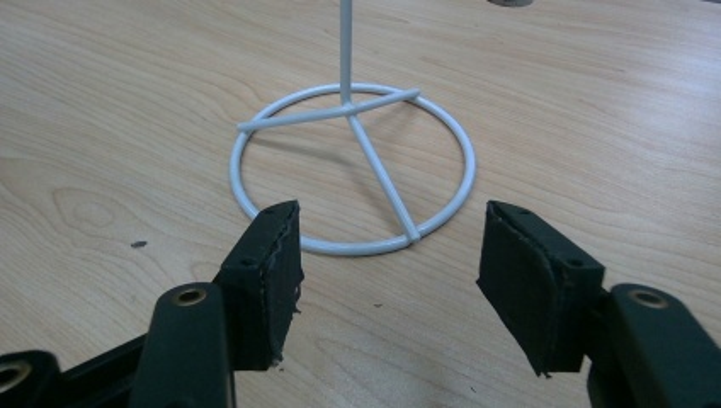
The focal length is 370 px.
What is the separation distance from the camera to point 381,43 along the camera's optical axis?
0.969ft

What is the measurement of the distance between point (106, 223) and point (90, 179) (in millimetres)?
37

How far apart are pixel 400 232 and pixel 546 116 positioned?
134 millimetres

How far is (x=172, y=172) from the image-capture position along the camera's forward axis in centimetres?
20.1

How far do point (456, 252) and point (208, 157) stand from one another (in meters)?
0.144

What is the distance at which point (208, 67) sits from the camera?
272mm

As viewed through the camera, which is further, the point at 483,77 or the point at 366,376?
the point at 483,77

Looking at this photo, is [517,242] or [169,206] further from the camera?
[169,206]

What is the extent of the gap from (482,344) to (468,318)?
11 millimetres

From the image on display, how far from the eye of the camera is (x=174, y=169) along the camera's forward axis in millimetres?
202

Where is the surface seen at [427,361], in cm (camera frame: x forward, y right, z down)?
(13.6, 2.5, 5.8)

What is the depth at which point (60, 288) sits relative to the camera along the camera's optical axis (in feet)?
0.511

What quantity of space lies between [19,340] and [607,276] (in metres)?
0.240

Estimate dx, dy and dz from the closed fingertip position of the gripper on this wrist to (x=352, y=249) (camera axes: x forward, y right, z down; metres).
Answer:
(0.052, -0.012, 0.011)

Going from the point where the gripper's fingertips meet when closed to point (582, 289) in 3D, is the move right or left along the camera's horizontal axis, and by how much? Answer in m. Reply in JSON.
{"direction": "right", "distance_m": 0.034}

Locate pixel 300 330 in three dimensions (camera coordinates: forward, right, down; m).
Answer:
(0.144, -0.023, 0.049)

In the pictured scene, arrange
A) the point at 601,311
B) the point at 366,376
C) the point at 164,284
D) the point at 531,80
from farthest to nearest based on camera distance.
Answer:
the point at 531,80 → the point at 164,284 → the point at 366,376 → the point at 601,311

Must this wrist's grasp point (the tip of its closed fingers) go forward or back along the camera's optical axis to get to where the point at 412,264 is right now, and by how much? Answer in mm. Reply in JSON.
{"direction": "forward", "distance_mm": 51}

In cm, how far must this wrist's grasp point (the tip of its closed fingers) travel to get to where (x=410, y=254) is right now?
5.8

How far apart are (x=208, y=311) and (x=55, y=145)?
0.732 feet

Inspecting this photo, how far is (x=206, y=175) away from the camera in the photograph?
19.9 centimetres

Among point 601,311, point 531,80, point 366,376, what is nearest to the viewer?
point 601,311

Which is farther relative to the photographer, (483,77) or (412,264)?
(483,77)

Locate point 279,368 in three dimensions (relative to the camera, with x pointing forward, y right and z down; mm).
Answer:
(135, -29, 60)

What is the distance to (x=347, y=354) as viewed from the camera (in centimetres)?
13.8

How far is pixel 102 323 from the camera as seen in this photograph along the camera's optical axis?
0.146 metres

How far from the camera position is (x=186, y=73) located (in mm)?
266
